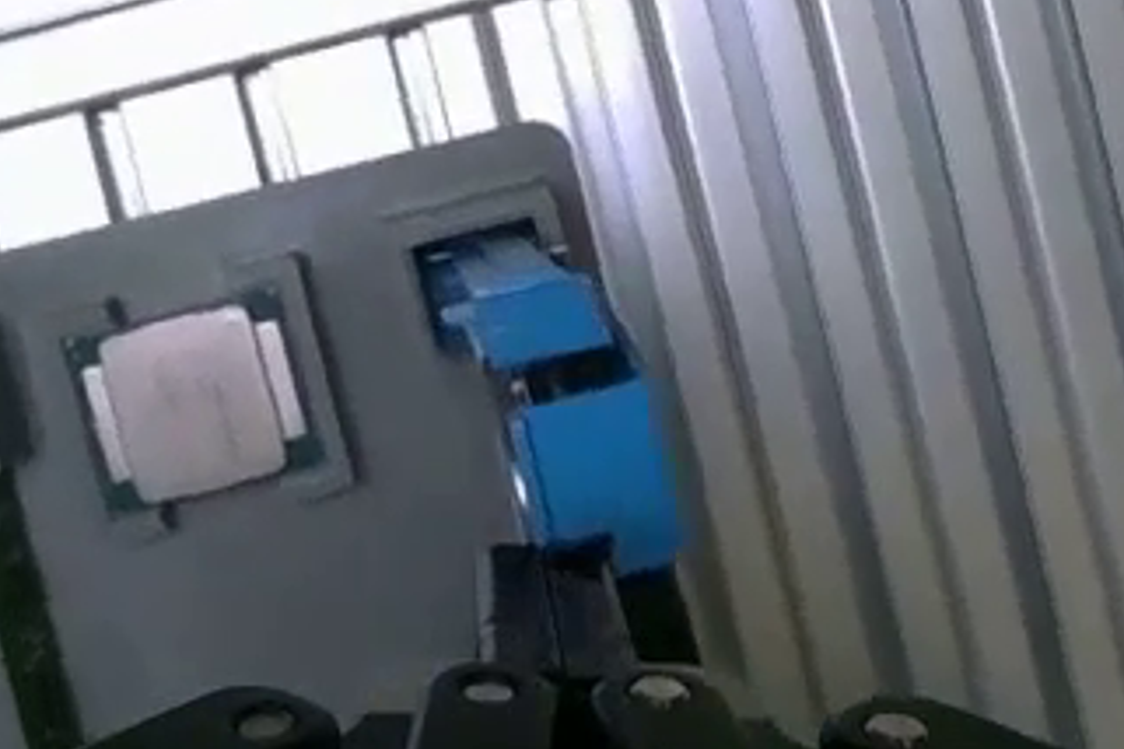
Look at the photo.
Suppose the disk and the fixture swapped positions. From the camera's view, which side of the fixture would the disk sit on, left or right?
Left.
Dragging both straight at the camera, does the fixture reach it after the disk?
Yes.
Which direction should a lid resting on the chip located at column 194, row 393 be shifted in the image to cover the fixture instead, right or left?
Right.
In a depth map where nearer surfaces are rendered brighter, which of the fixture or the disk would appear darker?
The fixture.
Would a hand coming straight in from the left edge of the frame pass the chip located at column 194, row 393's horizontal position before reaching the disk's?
Yes.
